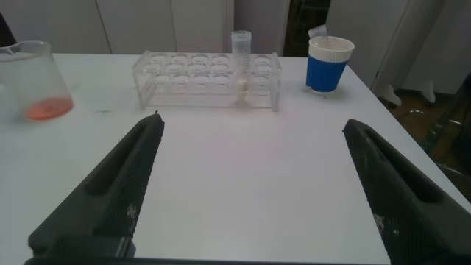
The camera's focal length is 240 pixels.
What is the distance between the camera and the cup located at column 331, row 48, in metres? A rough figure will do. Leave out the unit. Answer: 0.43
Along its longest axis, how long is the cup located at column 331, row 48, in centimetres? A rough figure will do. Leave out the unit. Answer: 10
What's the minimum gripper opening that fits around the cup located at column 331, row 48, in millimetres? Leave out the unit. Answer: 64
